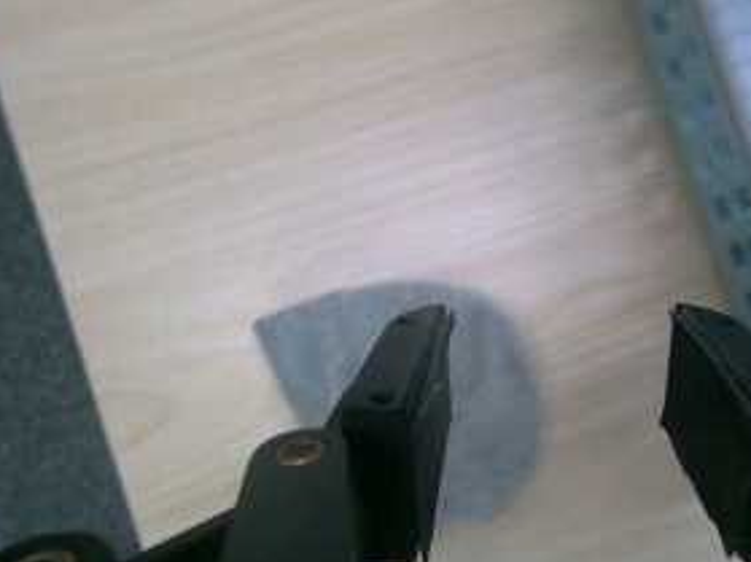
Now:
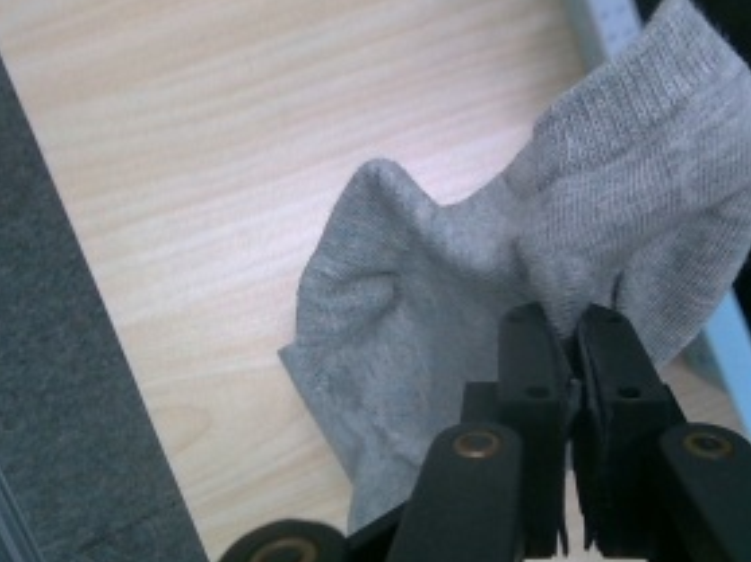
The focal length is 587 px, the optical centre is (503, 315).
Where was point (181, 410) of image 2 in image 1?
[137, 397]
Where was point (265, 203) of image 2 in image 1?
[253, 154]
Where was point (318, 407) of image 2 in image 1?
[300, 392]
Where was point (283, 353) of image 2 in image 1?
[261, 327]
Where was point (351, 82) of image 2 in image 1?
[361, 19]
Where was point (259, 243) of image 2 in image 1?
[244, 200]
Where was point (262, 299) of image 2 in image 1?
[243, 267]
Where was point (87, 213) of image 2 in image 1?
[45, 159]
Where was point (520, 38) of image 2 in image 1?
out of view
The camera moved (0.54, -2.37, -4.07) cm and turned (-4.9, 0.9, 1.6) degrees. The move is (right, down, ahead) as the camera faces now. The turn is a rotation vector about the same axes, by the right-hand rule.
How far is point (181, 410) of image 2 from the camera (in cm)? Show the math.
In image 1: (137, 397)
Lens distortion: small
Without the rotation = (137, 397) rotated by (4.9, -0.9, -1.6) degrees = (129, 357)
Parallax in y = 357 - 410 = -53 px
Pixels from centre = 357 - 315 = 42 px
Depth = (focal length * move down - pixels from centre * move ahead) / parallax = (587 * (-2.37) - 42 * (-4.07)) / (-53) = (-1391.19 - (-170.94)) / (-53) = -1220.25 / (-53) = 23.0 cm
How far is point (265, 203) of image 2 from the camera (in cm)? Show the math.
In image 1: (253, 154)
Lens distortion: small
Without the rotation = (253, 154) rotated by (4.9, -0.9, -1.6) degrees = (230, 105)
Parallax in y = 105 - 203 = -98 px
Pixels from centre = 105 - 315 = -210 px
Depth = (focal length * move down - pixels from centre * move ahead) / parallax = (587 * (-2.37) - (-210) * (-4.07)) / (-98) = (-1391.19 - 854.7) / (-98) = -2245.89 / (-98) = 22.9 cm
